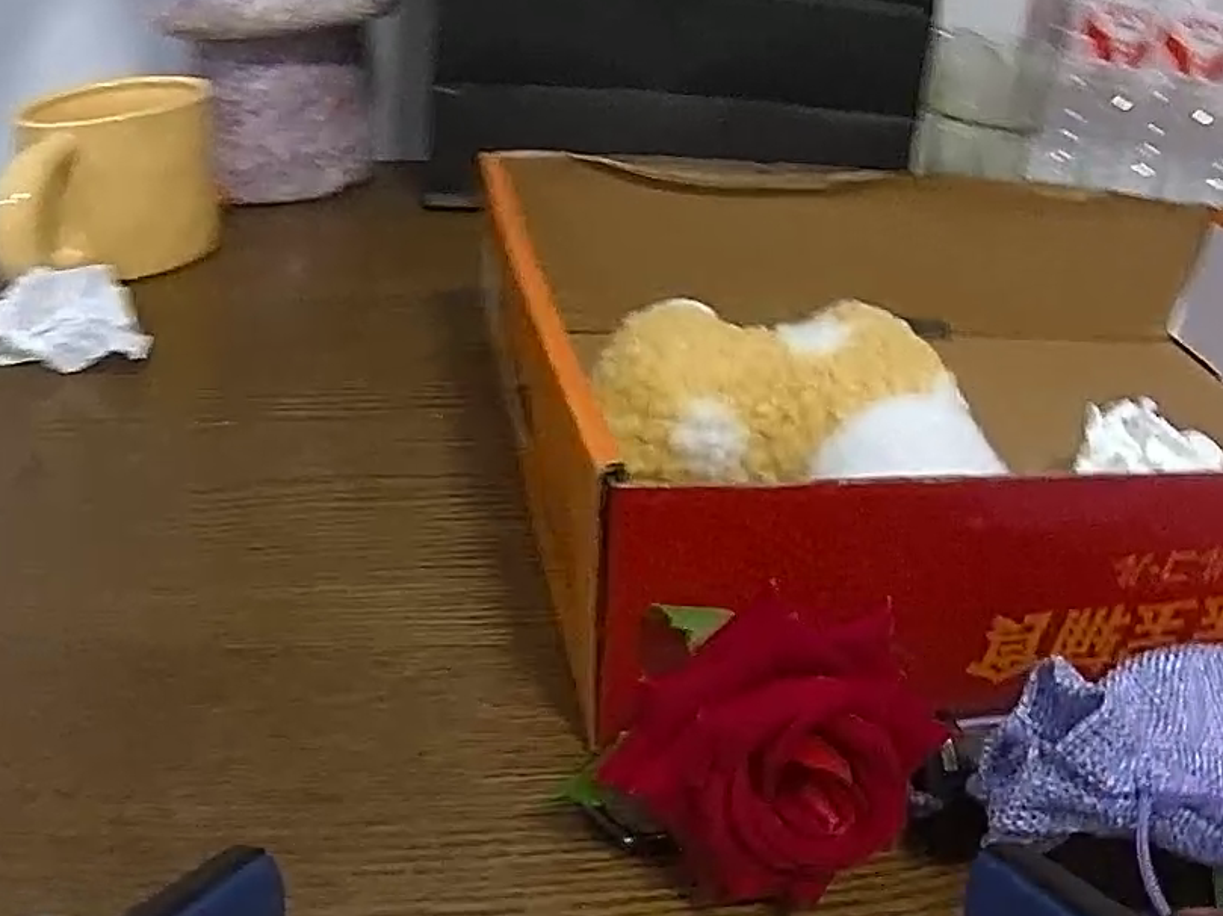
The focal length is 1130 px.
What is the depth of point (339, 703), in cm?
25.5
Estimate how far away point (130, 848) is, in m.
0.21
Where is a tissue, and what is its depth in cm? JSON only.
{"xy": [58, 319], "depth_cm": 38.9}
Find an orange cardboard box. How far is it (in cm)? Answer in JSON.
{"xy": [1057, 306], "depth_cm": 46.2}
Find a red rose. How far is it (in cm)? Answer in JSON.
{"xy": [780, 750], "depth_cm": 18.7}
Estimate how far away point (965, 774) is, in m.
0.24
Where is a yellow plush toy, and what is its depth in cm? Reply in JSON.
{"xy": [839, 395], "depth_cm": 28.9}
